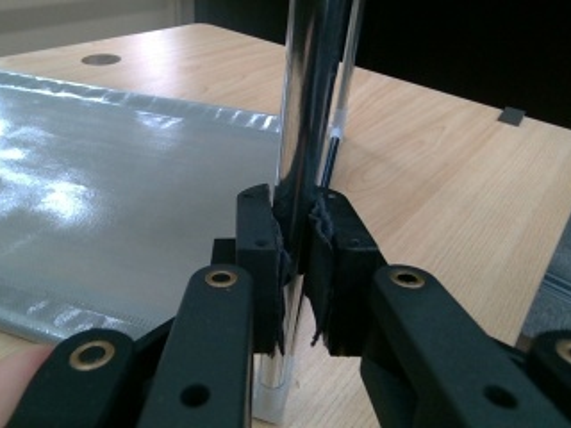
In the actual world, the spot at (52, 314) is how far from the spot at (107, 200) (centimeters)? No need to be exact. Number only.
9
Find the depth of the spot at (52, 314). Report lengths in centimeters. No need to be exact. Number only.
18
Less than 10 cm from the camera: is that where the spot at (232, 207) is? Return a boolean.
False
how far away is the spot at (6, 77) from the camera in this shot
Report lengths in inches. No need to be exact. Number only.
16
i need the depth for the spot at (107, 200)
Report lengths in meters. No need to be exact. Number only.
0.25
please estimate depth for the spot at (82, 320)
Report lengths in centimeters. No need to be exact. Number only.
18
